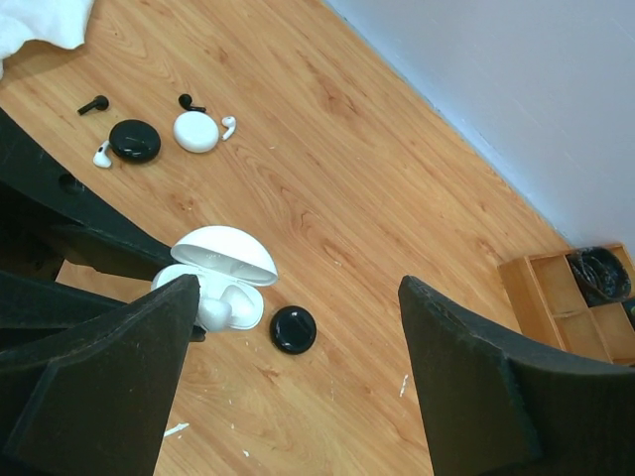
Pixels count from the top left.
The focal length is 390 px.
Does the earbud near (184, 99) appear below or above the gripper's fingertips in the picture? Above.
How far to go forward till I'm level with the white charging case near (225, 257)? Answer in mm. 14mm.
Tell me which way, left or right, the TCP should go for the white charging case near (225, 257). Left.
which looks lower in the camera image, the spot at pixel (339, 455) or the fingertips The spot at pixel (339, 455).
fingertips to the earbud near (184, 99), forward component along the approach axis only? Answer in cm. 32.6cm.
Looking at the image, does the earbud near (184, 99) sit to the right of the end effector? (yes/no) No.
